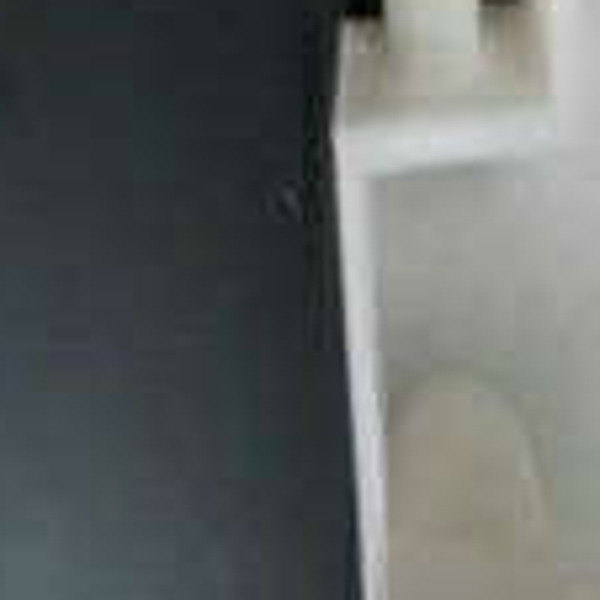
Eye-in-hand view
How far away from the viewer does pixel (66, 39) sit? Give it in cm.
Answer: Approximately 15.1 centimeters.
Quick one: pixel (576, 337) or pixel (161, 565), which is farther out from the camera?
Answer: That's pixel (161, 565).
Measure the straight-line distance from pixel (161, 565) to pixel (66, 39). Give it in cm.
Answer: ~6.4 centimeters
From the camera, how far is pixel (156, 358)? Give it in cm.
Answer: Close to 16.6 centimeters.
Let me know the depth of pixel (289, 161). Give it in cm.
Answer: Its depth is about 15.3 centimeters.
